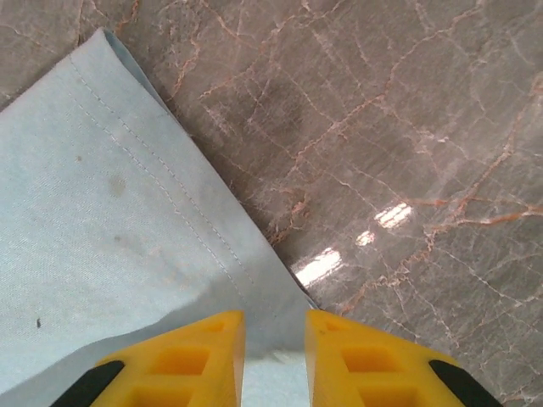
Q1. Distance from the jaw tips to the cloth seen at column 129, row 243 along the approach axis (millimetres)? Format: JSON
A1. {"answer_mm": 45}

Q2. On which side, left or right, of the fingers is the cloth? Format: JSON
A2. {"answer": "left"}

